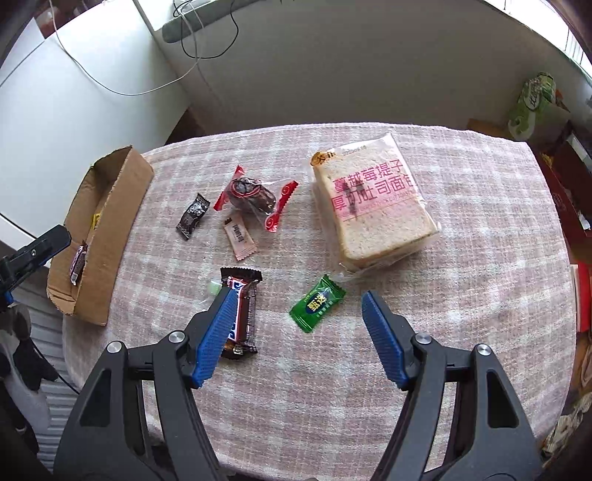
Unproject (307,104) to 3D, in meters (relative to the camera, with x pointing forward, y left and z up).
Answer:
(0.611, -0.031, 0.393)

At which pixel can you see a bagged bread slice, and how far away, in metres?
[370, 207], 0.171 metres

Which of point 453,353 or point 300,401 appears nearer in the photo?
point 453,353

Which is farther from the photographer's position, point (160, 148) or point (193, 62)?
point (193, 62)

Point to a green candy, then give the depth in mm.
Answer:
(317, 304), 180 mm

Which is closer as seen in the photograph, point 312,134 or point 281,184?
point 281,184

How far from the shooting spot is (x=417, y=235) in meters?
0.16

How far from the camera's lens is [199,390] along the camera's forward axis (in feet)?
0.54

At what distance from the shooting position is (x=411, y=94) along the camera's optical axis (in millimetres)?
516

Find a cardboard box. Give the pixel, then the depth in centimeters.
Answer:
(122, 207), 24.4 centimeters

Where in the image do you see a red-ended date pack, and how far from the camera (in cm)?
(255, 200), 20.4 cm

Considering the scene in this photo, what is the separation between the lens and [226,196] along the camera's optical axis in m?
0.23

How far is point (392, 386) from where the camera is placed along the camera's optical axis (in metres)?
0.14

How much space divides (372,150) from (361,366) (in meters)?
0.18

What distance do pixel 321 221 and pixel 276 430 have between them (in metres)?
0.20

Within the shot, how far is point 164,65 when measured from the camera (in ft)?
1.54

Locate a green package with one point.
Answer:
[533, 104]

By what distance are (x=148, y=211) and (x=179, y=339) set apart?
272mm

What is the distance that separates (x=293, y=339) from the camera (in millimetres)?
173

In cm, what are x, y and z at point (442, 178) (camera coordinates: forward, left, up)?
(20.5, -15.7, 6.0)

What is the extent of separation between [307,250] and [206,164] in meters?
0.19

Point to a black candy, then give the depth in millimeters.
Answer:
(192,217), 237 millimeters

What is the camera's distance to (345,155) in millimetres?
189
